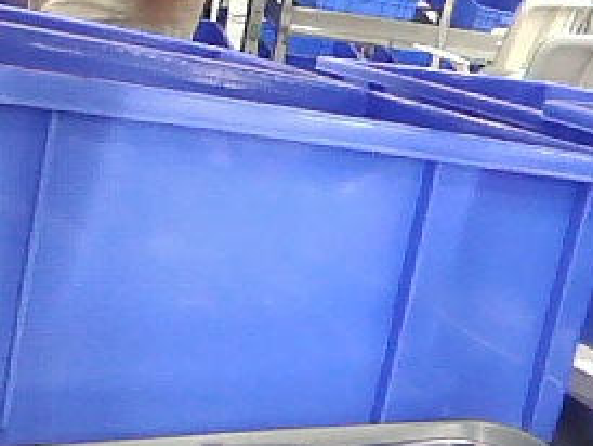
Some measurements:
Let me know the depth of the blue bin seen at 128,273.

Roughly 0.501 m.

i need the depth for the point at 228,172

0.501 m from the camera.

Guess how far the point at 24,143 is from the lens.

The camera is 0.458 m from the point at 24,143.

